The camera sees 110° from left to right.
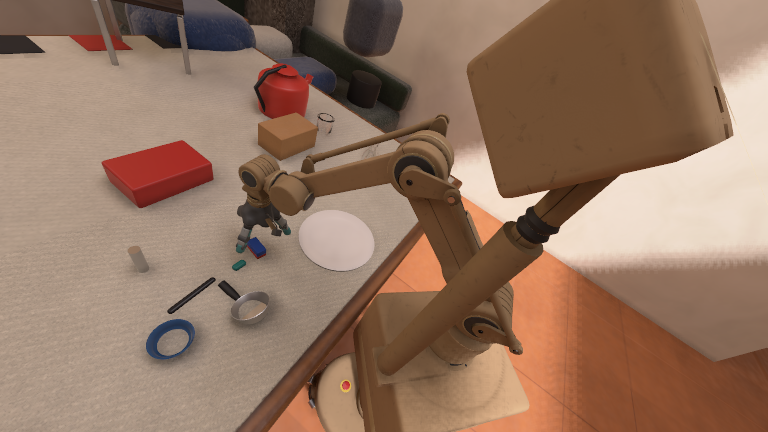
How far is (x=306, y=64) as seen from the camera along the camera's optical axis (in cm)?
231.2

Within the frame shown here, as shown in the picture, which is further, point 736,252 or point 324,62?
point 324,62

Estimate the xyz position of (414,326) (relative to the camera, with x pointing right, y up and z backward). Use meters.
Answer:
(0.054, -0.194, -0.482)

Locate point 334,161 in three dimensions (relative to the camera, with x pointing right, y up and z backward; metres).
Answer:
(-0.239, 0.263, -1.322)

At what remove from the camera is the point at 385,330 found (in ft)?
2.292

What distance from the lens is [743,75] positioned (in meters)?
1.635

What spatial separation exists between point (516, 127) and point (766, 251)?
315.8 cm

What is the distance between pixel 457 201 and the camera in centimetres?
40.8

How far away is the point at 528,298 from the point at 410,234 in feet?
5.368

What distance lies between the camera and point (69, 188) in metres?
0.811

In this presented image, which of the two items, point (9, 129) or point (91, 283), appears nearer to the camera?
point (91, 283)

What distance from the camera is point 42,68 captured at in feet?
3.631

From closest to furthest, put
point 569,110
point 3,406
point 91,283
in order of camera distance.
point 569,110, point 3,406, point 91,283

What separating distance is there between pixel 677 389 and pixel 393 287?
92.97 inches

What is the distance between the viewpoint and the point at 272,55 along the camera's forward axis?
7.789ft

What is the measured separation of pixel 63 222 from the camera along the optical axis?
2.437ft

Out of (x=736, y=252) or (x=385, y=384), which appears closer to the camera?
(x=385, y=384)

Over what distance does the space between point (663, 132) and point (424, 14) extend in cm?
277.0

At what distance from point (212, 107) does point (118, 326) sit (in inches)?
40.80

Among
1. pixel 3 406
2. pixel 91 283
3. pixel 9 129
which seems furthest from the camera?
pixel 9 129

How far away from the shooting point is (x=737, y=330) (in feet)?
7.421

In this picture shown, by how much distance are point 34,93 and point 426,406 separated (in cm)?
168.2

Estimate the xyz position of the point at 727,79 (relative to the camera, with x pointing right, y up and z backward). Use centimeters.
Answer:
(209.9, 83.4, -167.3)
